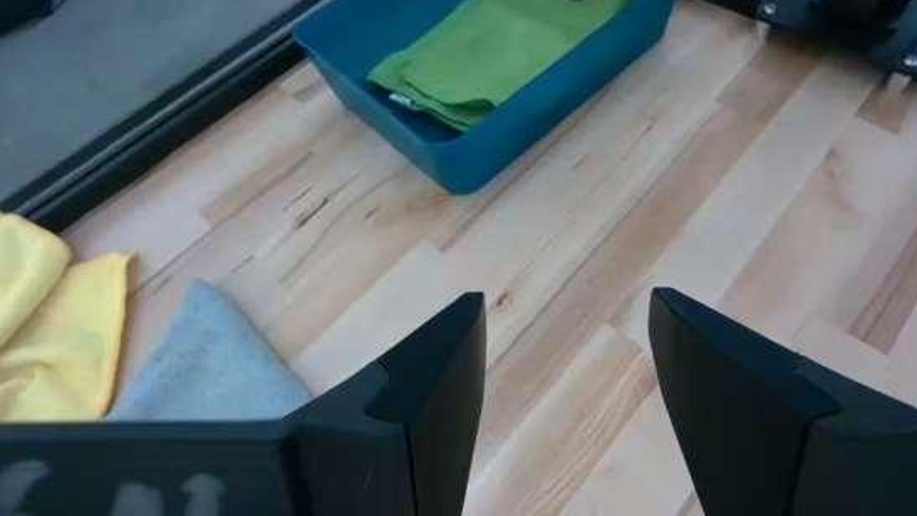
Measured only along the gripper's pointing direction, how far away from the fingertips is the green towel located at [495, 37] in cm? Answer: 37.5
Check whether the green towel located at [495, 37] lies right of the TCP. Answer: No.
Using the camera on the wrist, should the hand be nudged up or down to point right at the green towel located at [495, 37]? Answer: up
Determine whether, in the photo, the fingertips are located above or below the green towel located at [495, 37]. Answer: Below.
